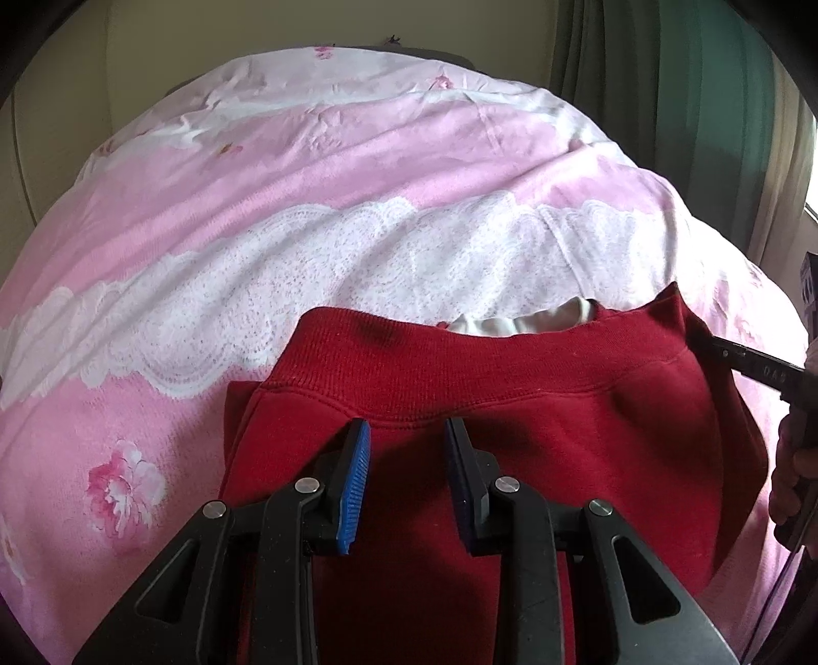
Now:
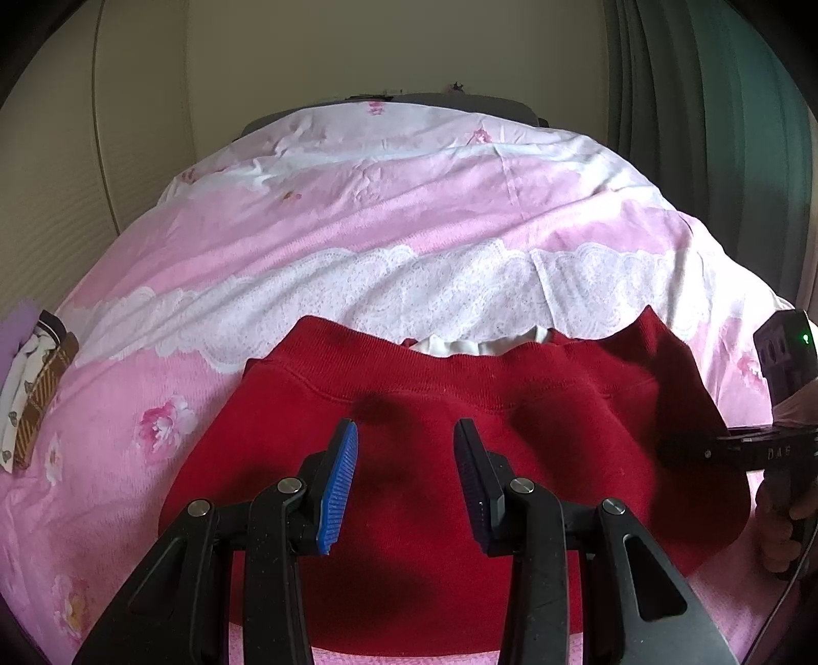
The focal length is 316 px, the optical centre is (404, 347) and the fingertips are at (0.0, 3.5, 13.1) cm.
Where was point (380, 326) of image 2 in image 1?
[389, 304]
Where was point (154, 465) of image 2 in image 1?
[129, 555]
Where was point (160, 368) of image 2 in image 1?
[94, 403]
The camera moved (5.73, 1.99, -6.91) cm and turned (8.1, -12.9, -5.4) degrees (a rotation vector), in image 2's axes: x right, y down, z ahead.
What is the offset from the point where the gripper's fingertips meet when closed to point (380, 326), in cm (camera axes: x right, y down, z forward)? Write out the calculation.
Match in image 1: (389, 304)
Lens distortion: small
Corrected for the turn = (389, 304) rotated by (-8.1, 12.9, 5.4) degrees = (463, 351)
Disparity in x = 463 - 380 = 83 px
Pixels from centre = 463 - 404 = 59 px
Depth = (focal length × move right - pixels from centre × move ahead) / disparity = (316 × 5.73 - 59 × (-6.91)) / 83 = (1810.68 - (-407.69)) / 83 = 2218.37 / 83 = 26.7 cm
Right of the camera = (x - centre x) × depth / focal length = (380 - 404) × 26.7 / 316 = -2.0 cm
Down from the camera = (y - centre y) × depth / focal length = (326 - 347) × 26.7 / 316 = -1.8 cm
From the fingertips = (right, down, depth) - fingertips = (-2.0, -1.8, 26.7) - (0.0, 3.5, 13.1) = (-2.0, -5.3, 13.6) cm
Would the fingertips close on that exact spot? no
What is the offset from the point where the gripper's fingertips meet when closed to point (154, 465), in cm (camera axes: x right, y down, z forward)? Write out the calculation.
Match in image 1: (129, 555)
Lens distortion: too large to triangulate
Depth by eye ≈ 17.1 cm
Right of the camera ≈ -19.1 cm
Down from the camera ≈ 9.0 cm
From the fingertips = (right, down, depth) - fingertips = (-19.1, 9.0, 17.1) - (0.0, 3.5, 13.1) = (-19.1, 5.5, 4.0) cm
Would the fingertips close on that exact spot? no
